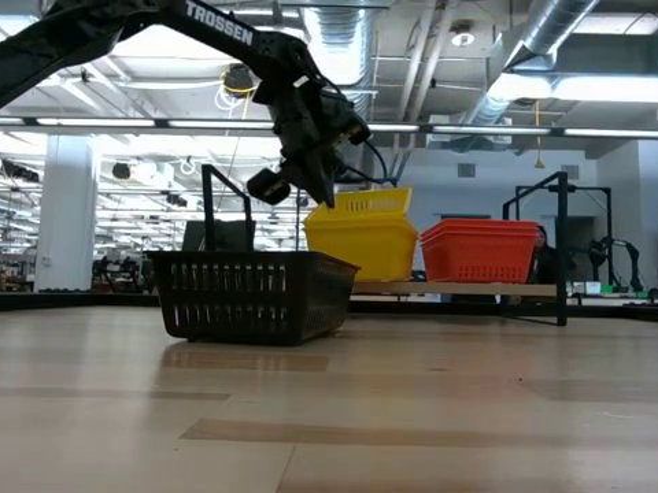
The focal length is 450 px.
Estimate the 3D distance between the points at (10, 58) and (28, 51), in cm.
1.8
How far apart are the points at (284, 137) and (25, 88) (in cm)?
29.2
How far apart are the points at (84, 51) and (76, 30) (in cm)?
2.6
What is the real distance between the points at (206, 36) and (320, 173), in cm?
23.5
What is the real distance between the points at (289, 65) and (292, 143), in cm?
12.2
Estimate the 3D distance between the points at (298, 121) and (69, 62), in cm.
27.2
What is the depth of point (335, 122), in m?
0.573
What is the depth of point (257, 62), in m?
0.631
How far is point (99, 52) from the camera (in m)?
0.527
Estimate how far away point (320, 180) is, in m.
0.583
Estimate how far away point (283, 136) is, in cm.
62.0
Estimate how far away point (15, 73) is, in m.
0.447
